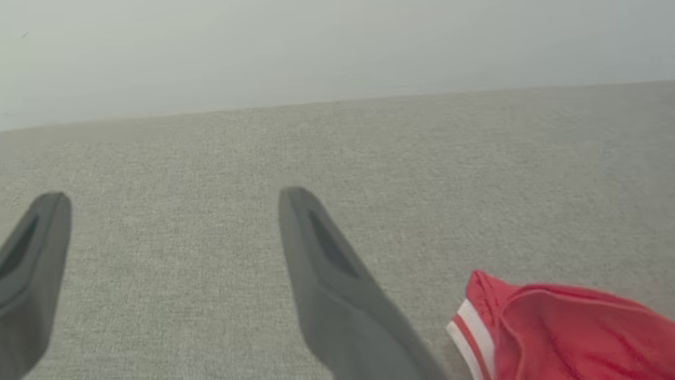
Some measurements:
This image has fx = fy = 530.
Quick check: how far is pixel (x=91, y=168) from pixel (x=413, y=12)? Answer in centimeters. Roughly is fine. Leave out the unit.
45

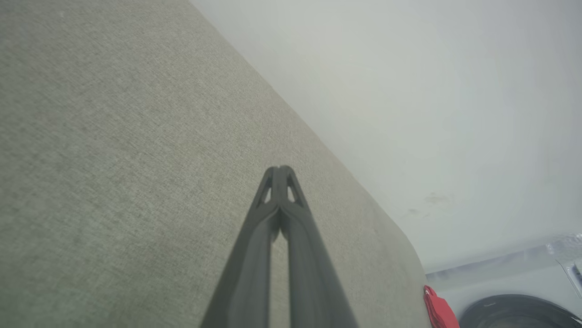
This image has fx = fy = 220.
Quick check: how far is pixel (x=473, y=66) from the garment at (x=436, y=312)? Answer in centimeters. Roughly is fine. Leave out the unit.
60

